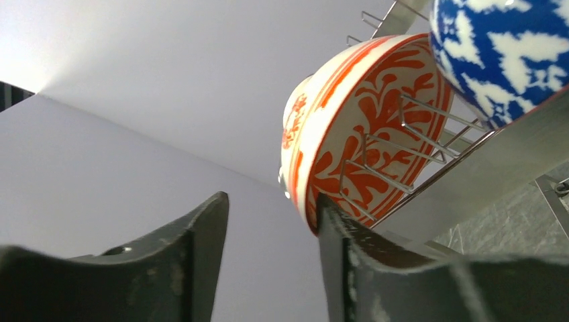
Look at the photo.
Camera-to-bowl at (500, 39) range?
[a] 2 inches [b] 5 inches [c] 3 inches
[c] 3 inches
Does the bowl at (500, 39) lie left or right of the jaws?
[a] right [b] left
[a] right
